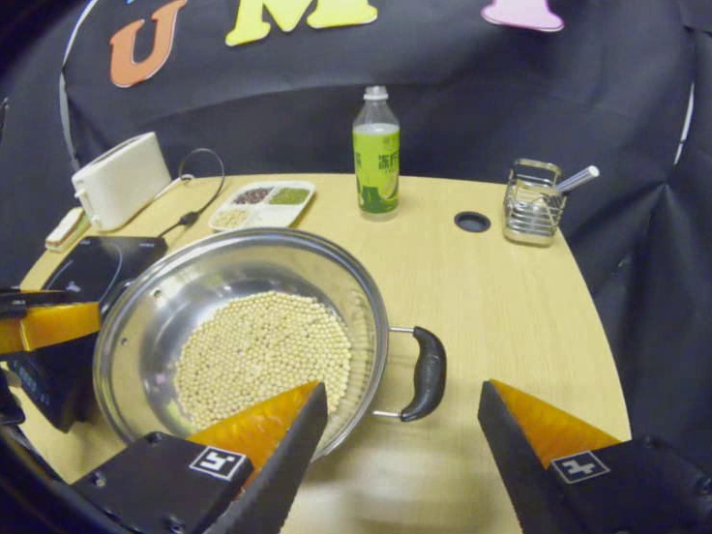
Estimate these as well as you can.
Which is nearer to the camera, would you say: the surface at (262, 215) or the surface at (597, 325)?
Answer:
the surface at (597, 325)
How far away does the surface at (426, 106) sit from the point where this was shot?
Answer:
approximately 0.561m
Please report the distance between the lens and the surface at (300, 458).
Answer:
approximately 0.098m
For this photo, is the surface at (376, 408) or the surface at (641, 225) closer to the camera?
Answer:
the surface at (376, 408)
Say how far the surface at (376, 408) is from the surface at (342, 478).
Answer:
approximately 0.075m
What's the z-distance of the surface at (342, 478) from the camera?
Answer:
approximately 0.188m
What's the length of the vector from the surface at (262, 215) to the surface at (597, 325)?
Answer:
approximately 0.490m
